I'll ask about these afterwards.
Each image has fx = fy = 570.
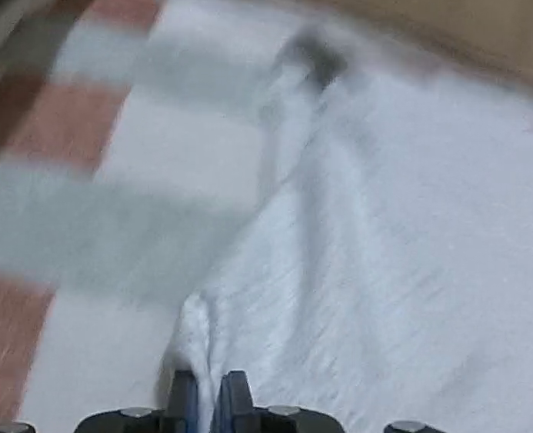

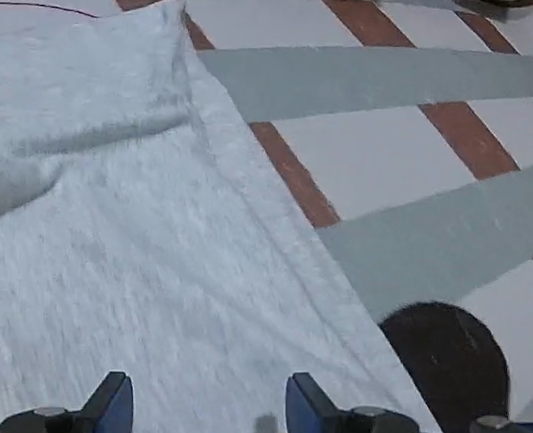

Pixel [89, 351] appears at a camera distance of 196 mm.
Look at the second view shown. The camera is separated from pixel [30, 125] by 243 mm.
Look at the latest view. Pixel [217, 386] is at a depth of 208 mm.
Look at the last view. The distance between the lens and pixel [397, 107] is 388 mm.
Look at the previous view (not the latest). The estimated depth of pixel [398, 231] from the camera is 270 mm.
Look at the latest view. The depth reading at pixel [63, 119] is 251 mm.
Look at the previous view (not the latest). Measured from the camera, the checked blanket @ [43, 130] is 237 mm away.
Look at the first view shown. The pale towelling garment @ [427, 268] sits 260 mm from the camera.
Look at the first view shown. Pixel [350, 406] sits 195 mm from the camera.
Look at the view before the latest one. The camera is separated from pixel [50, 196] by 214 mm.
